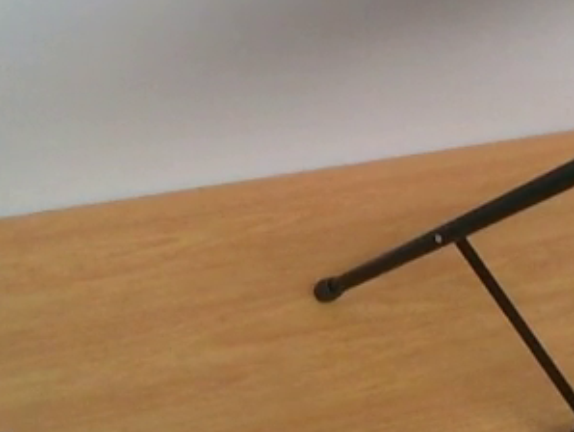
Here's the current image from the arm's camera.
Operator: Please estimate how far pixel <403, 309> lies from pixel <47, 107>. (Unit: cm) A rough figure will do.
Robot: 32
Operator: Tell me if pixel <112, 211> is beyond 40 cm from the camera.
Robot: yes
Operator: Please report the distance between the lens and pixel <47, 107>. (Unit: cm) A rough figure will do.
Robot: 62
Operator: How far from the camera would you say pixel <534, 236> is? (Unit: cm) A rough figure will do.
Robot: 63
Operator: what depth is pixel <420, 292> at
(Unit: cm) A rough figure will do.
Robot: 59
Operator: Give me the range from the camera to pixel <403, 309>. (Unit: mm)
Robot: 576
